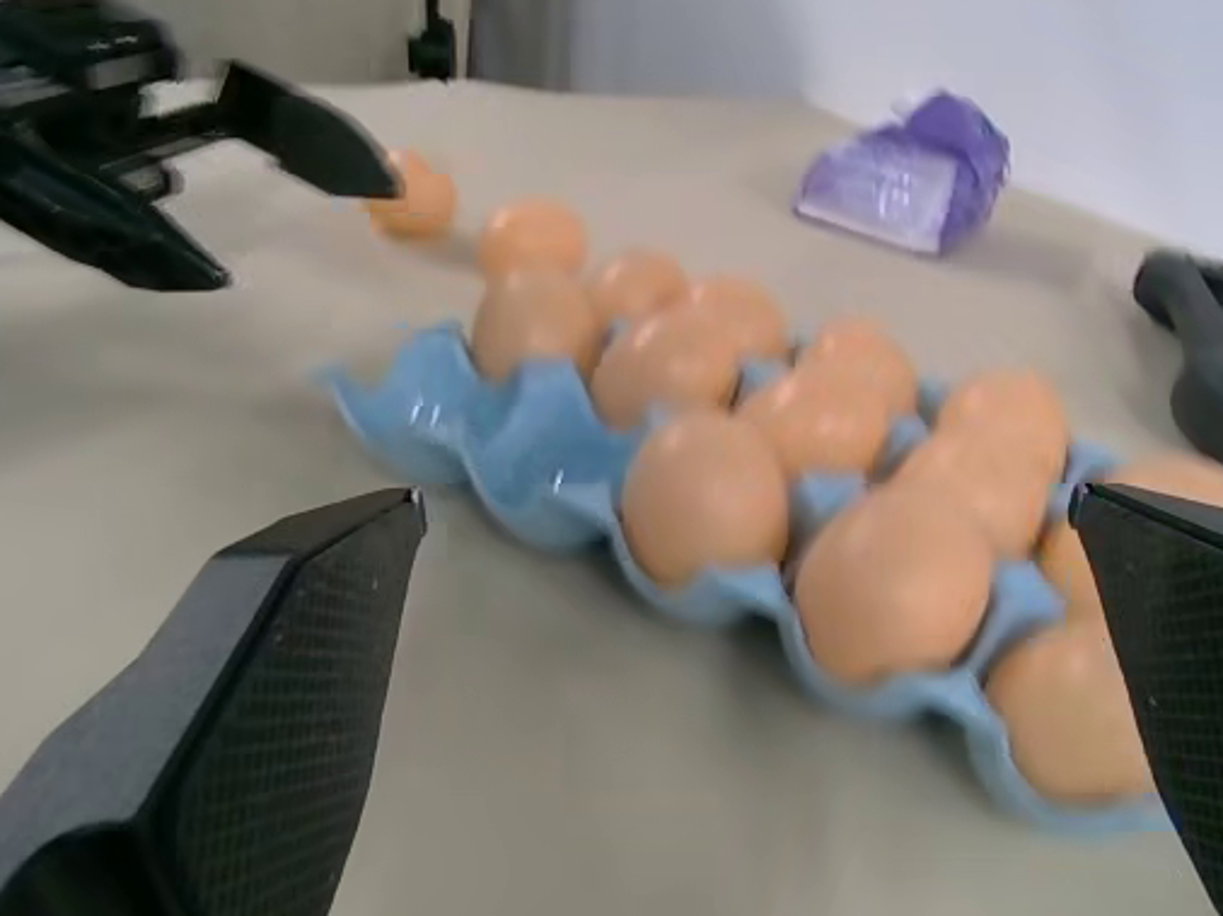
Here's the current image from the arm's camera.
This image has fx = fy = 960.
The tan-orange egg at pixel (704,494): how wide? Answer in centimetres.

About 3.9 cm.

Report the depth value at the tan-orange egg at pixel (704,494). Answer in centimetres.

22.0 cm.

